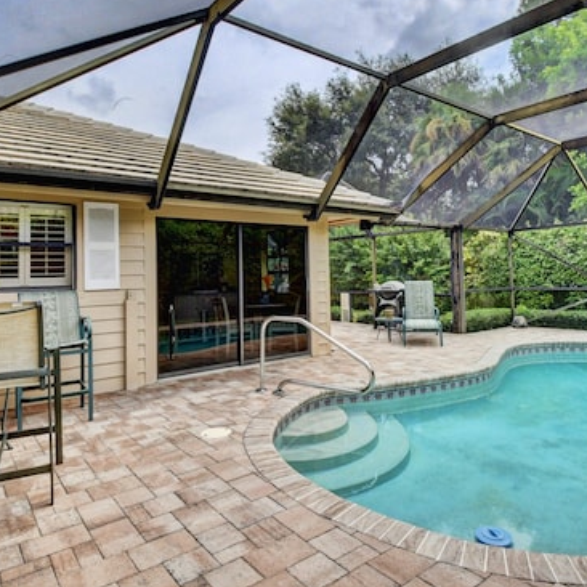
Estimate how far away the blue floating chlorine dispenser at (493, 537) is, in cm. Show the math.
Edges: (474, 534), (512, 539)
Real span ≈ 23.2 cm
Span in pixels = √((512 - 474)² + (539 - 534)²) = 38 px
Focal length ≈ 450 px
Distance = focal length × real span / span in pixels = 450 × 23.2 / 38 = 274.7 cm
